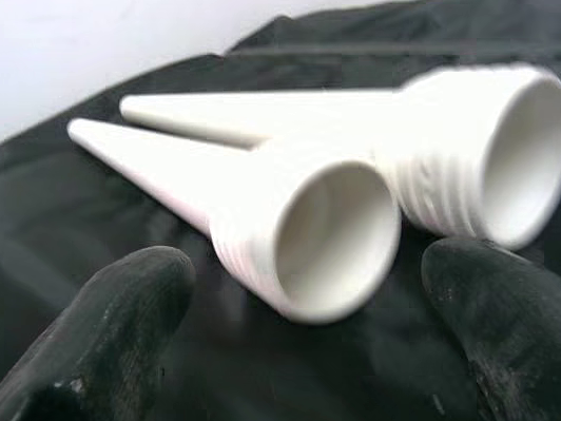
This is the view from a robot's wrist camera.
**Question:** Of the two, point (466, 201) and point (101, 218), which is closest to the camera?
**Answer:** point (466, 201)

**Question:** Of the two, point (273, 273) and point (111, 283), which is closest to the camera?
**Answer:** point (111, 283)

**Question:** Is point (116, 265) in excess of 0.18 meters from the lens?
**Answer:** No

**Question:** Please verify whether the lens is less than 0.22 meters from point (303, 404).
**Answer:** Yes

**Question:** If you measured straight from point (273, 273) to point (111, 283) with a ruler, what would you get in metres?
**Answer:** 0.037

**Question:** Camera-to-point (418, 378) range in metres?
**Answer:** 0.097

